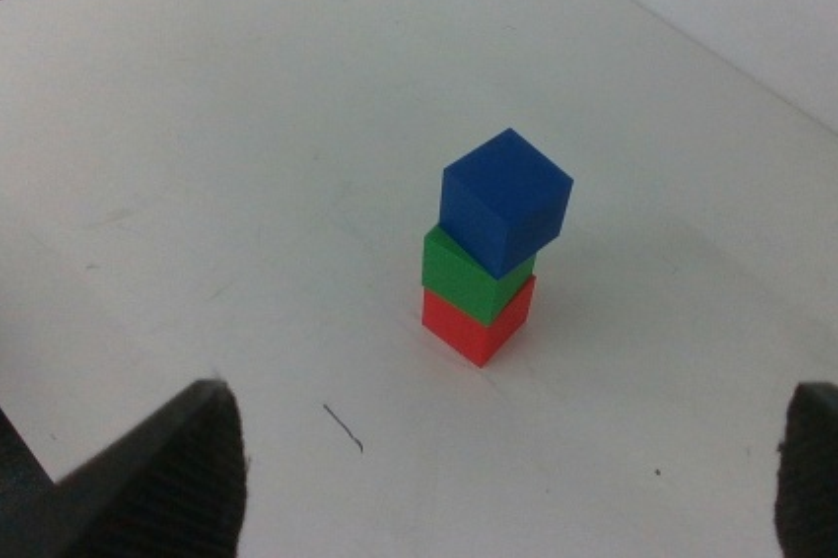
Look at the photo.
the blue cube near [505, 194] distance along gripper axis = 33cm.
